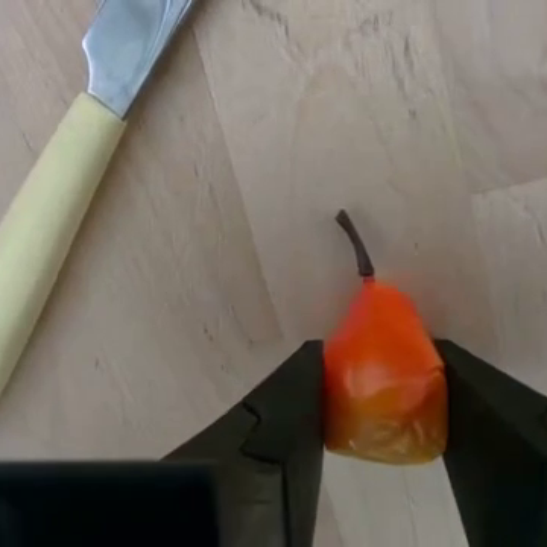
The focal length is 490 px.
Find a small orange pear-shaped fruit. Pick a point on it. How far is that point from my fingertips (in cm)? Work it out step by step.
Where the fingertips would meet: at (374, 360), depth ≈ 10.9 cm
Small orange pear-shaped fruit: at (382, 376), depth ≈ 8.6 cm
Ahead = object depth - fingertip depth = 8.6 - 10.9 = -2.3 cm
Right of the fingertips ≈ -0.1 cm
Down from the fingertips ≈ -0.1 cm
Straight-line distance = sqrt(ahead^2 + right^2 + down^2) = sqrt((-2.3)^2 + (-0.1)^2 + (-0.1)^2) = 2.3 cm
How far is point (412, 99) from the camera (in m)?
0.097
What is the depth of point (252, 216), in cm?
10.8
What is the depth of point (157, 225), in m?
0.113
